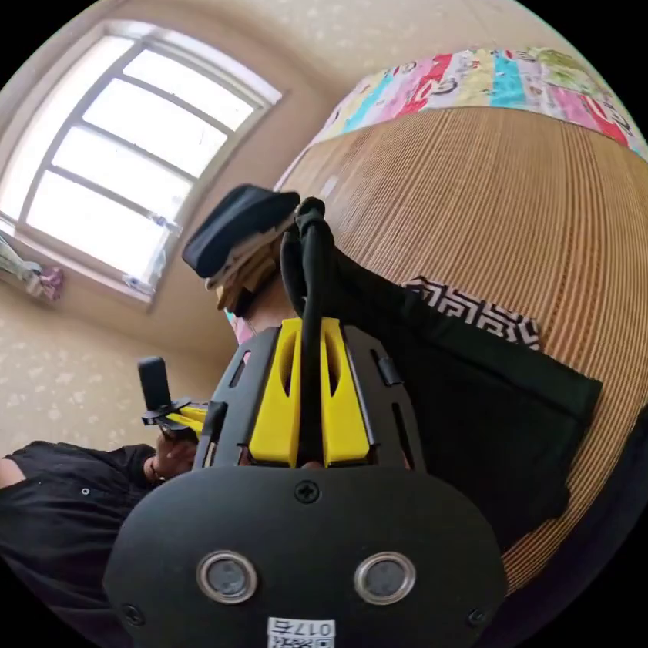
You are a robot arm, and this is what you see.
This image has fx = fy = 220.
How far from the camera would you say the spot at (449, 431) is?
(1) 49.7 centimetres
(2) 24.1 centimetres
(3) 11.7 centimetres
2
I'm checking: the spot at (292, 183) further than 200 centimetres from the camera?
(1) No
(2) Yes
1
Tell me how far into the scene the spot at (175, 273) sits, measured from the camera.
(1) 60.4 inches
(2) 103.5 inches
1
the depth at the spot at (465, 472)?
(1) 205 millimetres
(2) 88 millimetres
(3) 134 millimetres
1
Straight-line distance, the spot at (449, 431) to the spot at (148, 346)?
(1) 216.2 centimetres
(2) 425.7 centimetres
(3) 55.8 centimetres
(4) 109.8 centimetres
1
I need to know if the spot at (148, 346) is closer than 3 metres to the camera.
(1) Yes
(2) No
1
